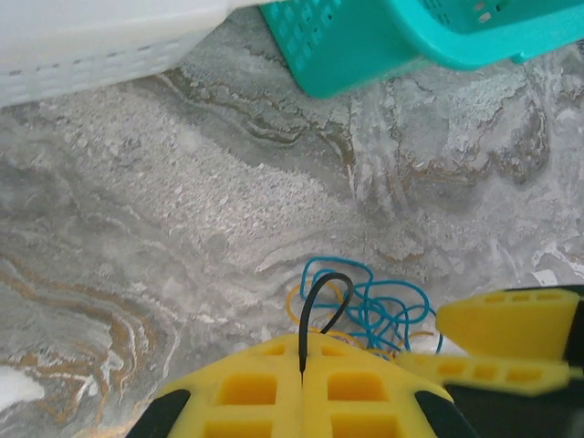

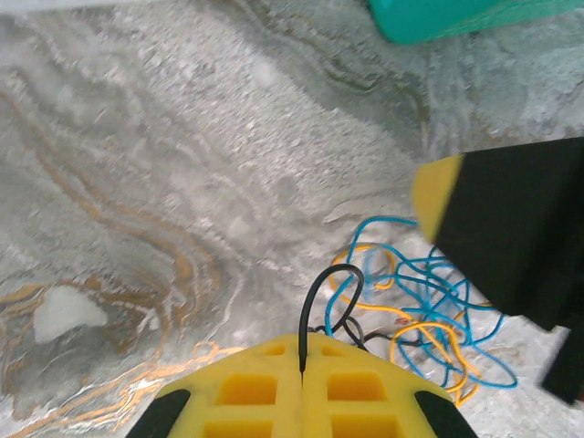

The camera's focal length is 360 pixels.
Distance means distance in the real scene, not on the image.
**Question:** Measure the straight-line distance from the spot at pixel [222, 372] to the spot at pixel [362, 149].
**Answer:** approximately 14.1 cm

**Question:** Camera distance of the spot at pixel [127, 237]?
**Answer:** approximately 13.4 cm

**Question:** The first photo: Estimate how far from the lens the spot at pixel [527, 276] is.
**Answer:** approximately 28.8 cm

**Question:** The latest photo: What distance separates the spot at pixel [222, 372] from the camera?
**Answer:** approximately 7.0 cm

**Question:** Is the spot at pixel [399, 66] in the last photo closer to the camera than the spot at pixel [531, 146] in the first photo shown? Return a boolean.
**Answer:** true

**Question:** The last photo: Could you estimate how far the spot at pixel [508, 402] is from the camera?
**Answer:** approximately 21.0 cm

